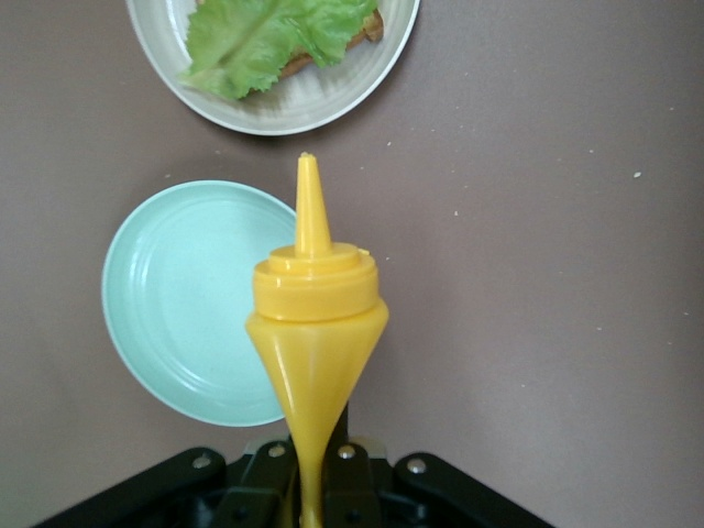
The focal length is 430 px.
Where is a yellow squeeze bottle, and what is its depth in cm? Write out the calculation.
Location: (316, 323)
Opposite edges: (247, 322), (367, 359)
Size in pixels = √((367 - 247)² + (359 - 322)²) = 126 px
True size ≈ 3.7 cm
Depth = focal length × true size / size in pixels = 430 × 3.7 / 126 = 12.6 cm
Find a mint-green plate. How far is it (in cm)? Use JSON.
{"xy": [184, 253], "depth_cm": 34.5}
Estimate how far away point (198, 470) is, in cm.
10.6
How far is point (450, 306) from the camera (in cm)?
33.1
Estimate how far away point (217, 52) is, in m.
0.280
